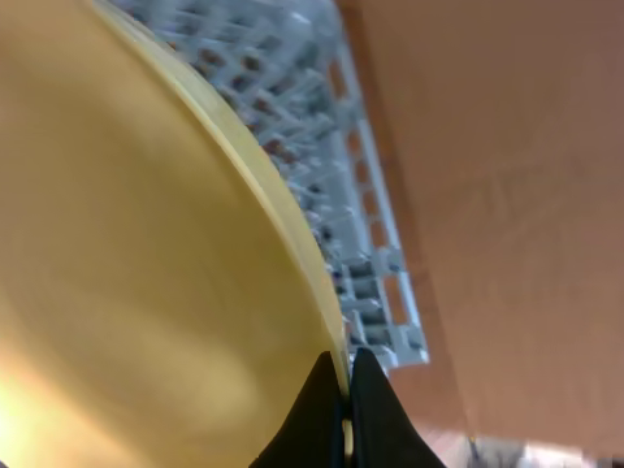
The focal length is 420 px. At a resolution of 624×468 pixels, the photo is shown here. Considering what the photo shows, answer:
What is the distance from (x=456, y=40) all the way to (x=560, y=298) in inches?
15.51

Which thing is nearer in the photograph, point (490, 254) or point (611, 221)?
point (611, 221)

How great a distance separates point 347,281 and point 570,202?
0.999ft

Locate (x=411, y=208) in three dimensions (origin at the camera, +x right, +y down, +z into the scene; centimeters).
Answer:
(16.9, -4.3, 70.4)

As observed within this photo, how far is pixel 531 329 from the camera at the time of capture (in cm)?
58.2

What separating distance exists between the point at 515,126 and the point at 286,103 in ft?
1.021

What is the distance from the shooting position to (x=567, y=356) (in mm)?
550

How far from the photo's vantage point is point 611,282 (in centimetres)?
49.9

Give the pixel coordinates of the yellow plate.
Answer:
[96, 234]

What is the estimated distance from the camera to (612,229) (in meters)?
0.490

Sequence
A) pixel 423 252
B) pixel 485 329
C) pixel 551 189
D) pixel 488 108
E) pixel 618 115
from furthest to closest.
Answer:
pixel 423 252
pixel 485 329
pixel 488 108
pixel 551 189
pixel 618 115

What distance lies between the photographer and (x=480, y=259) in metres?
0.624

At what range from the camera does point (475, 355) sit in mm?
654

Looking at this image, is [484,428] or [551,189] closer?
[551,189]

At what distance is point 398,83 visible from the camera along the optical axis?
2.250 feet

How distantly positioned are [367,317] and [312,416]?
470mm

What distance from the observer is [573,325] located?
1.766 feet

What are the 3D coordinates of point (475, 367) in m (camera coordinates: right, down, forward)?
(0.261, 0.213, 0.657)
